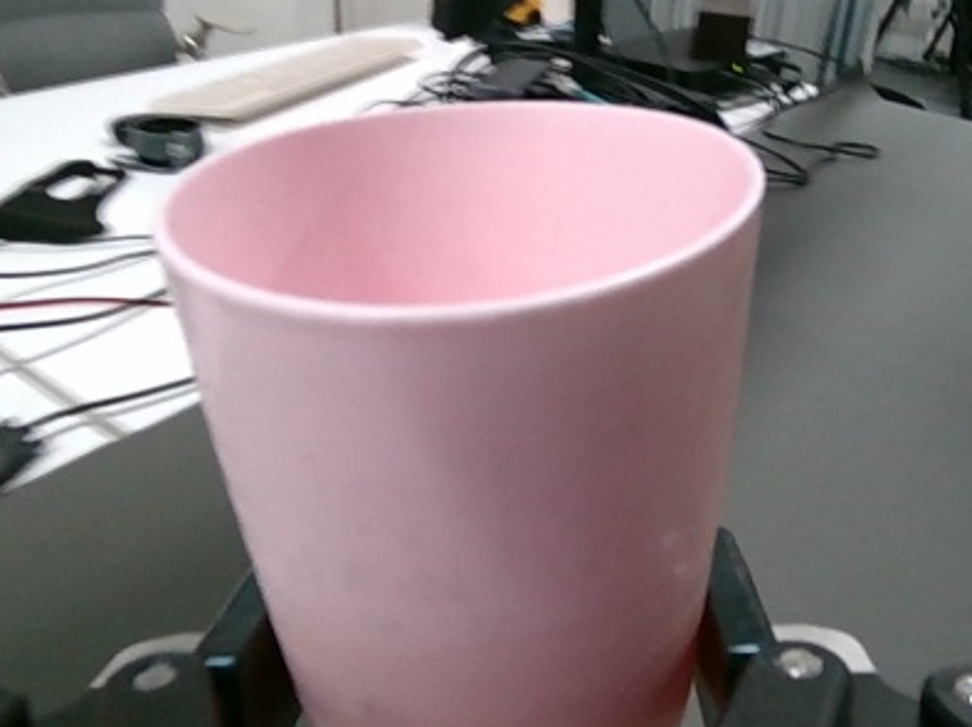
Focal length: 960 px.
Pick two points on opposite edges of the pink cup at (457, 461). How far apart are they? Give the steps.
Real size ≈ 5.6 cm
Opposite edges: (213, 432), (720, 494)
Apparent size = √((720 − 213)² + (494 − 432)²) = 511 px
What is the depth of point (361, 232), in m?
0.14
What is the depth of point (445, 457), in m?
0.09
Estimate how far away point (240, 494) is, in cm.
10.2
